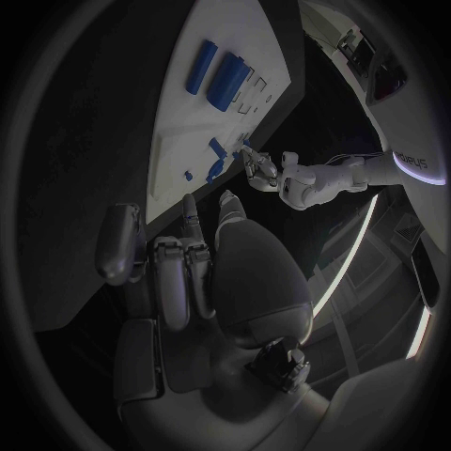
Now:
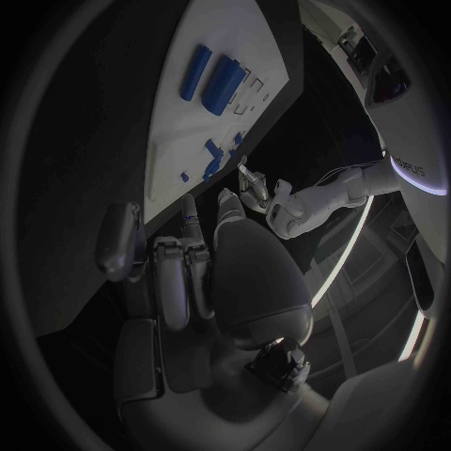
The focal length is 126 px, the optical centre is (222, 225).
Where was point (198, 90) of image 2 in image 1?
[204, 86]
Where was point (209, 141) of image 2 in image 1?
[214, 139]
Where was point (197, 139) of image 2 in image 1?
[202, 136]
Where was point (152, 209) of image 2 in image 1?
[155, 209]
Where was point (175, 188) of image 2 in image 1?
[178, 187]
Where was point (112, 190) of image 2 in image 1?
[114, 184]
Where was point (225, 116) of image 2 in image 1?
[229, 115]
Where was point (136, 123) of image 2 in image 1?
[142, 115]
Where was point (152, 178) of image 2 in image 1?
[156, 174]
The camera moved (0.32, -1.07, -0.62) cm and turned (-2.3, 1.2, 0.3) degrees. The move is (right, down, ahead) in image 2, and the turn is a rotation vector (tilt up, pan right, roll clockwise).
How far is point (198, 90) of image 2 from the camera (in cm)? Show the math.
In image 1: (204, 86)
Lens distortion: too large to triangulate
Depth ≈ 12.5 cm
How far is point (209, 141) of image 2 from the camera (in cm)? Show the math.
In image 1: (214, 139)
Lens distortion: too large to triangulate
Depth ≈ 22.2 cm
